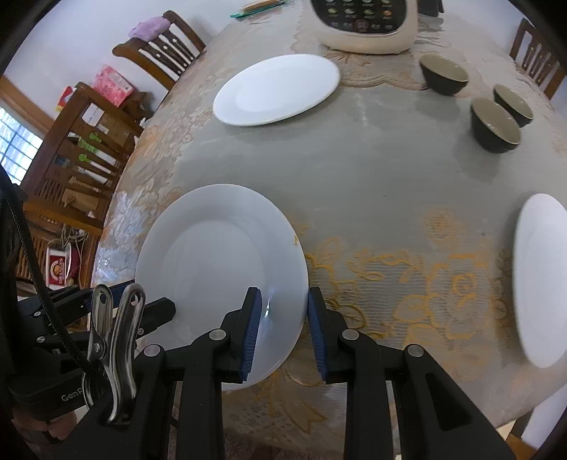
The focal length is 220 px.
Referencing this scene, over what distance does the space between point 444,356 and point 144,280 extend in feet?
0.739

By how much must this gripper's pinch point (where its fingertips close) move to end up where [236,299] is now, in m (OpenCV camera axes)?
(-0.031, 0.002, 0.000)

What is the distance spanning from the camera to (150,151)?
25.3cm

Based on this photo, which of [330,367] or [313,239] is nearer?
[330,367]

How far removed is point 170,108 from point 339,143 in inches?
11.80

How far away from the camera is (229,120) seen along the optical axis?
0.638ft

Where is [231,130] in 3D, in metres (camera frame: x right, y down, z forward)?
(-0.056, -0.114, 0.208)

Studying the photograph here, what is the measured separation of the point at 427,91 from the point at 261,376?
0.975ft

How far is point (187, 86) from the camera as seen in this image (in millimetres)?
298

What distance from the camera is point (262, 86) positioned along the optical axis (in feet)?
0.704

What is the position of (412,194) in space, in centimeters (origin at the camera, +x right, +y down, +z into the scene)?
(9.2, -3.1, 13.5)

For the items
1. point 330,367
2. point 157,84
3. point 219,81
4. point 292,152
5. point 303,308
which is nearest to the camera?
point 330,367

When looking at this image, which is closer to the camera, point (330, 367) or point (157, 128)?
point (330, 367)

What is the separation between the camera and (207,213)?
0.499 ft

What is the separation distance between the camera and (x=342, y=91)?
7.30 inches

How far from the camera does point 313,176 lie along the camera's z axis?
6.37 inches

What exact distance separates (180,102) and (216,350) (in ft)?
1.221

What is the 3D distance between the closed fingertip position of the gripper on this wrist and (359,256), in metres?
0.053

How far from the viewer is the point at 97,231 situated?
42.8cm

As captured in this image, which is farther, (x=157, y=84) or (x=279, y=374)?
(x=157, y=84)

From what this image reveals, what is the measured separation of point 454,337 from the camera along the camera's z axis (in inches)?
3.86

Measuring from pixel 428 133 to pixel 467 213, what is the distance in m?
0.080

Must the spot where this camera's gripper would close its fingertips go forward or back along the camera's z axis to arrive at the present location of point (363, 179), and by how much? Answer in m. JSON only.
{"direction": "forward", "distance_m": 0.020}

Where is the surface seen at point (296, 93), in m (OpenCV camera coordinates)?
(0.013, -0.153, 0.194)

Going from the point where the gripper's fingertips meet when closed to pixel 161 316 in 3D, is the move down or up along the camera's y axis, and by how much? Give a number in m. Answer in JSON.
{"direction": "down", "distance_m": 0.020}

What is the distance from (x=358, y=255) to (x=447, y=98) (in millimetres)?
209

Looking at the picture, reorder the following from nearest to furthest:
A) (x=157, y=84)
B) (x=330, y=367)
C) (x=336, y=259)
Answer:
(x=330, y=367), (x=336, y=259), (x=157, y=84)
